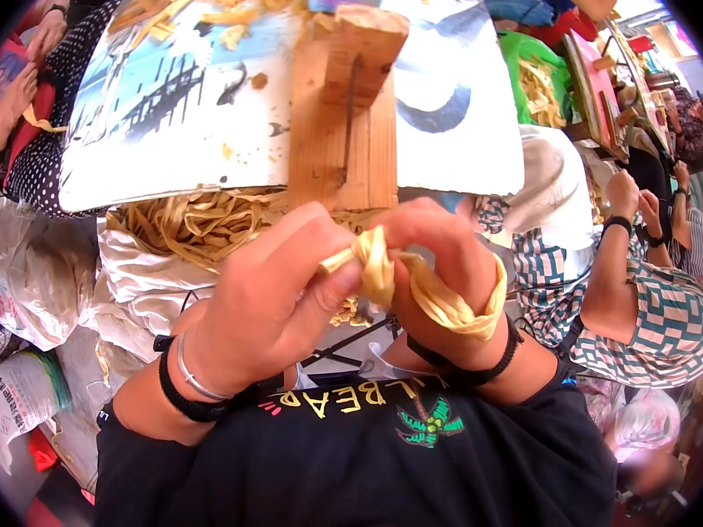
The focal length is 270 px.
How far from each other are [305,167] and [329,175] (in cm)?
2.0

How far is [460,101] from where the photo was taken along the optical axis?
0.243m

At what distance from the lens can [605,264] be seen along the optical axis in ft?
1.003

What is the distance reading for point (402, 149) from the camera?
24.1 centimetres

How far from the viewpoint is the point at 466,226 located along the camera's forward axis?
10.9 centimetres

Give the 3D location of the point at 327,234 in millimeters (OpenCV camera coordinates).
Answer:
(-11, -13, 124)

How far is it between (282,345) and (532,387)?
255mm

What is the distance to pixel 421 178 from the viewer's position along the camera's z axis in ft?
0.808

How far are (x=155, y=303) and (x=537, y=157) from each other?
2.627ft

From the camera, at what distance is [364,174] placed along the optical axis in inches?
8.03

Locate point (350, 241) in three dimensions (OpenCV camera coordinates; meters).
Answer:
(-0.001, -0.011, 0.132)

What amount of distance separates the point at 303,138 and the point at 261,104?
7.4cm

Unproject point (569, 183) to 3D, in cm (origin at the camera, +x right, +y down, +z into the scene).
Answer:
(36.2, -13.6, 32.2)

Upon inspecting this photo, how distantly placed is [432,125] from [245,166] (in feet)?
0.615

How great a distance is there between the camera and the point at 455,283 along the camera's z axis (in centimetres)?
12.7

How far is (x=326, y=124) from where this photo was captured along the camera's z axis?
0.193 m

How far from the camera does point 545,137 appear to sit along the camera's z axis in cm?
31.4
